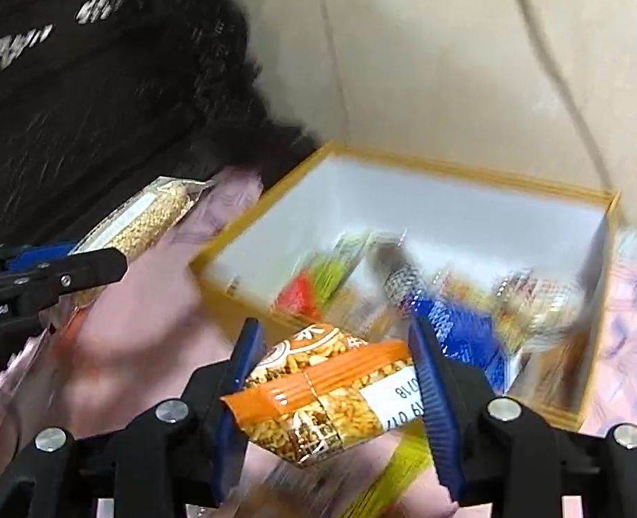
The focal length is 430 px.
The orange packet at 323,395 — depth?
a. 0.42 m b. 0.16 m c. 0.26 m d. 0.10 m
d
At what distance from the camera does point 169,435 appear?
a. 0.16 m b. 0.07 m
b
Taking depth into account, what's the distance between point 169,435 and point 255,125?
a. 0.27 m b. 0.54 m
b
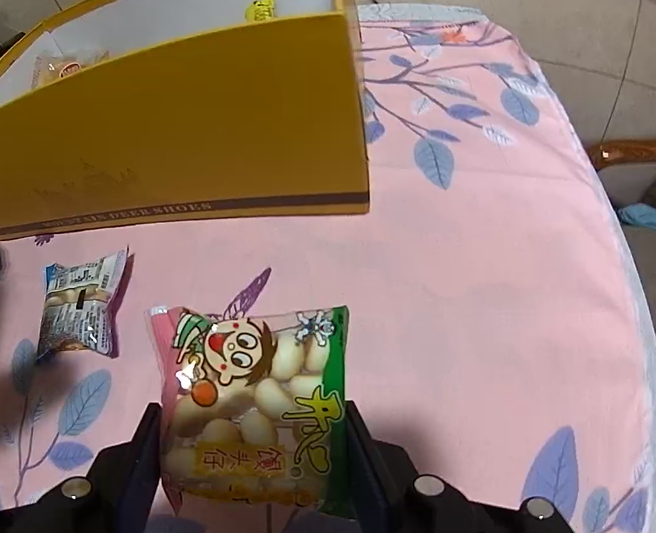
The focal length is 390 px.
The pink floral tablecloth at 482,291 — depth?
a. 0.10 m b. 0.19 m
b
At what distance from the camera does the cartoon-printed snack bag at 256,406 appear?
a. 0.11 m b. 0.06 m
a
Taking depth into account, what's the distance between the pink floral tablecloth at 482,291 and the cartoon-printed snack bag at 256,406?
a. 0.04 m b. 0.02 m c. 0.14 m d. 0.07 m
c
